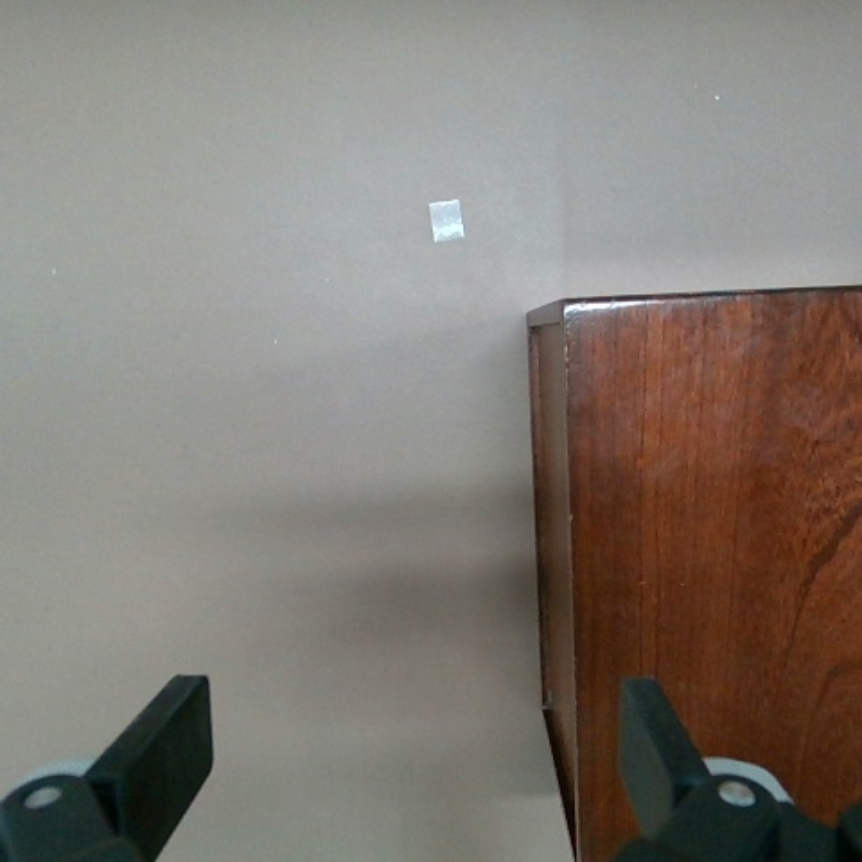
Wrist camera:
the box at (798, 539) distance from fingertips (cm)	27.9
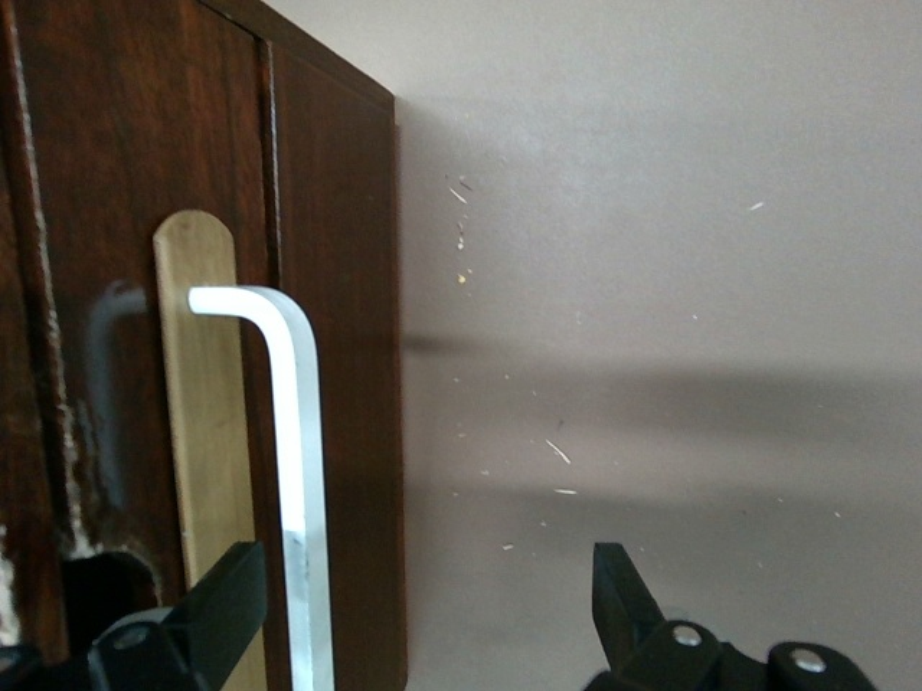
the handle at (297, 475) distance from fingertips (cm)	4.7
